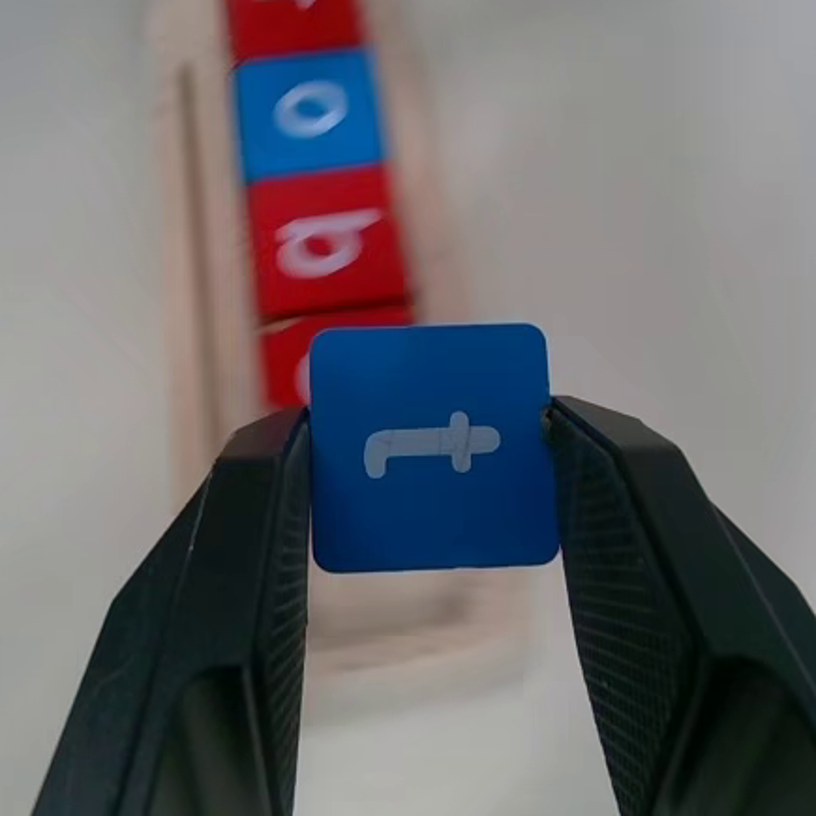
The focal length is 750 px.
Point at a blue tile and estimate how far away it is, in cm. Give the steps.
Pixel: (304, 107)
Opposite edges: (239, 123), (375, 103)
Apparent span = sqrt((375 - 239)^2 + (123 - 103)^2) = 137 px
Actual span: about 3.2 cm
Depth = focal length * actual span / apparent span = 750 * 3.2 / 137 = 17.5 cm
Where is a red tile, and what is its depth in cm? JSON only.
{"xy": [287, 0], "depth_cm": 18.4}
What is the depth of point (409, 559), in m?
0.094
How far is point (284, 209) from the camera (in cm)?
16.8
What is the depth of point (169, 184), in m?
0.176
